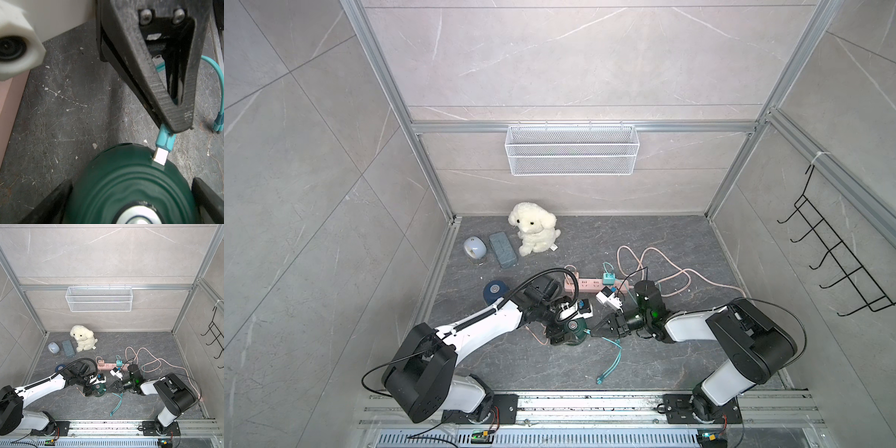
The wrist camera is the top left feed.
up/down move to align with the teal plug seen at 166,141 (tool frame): Up 0.04 m
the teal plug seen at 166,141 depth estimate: 0.08 m
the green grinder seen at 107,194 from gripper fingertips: 0.03 m
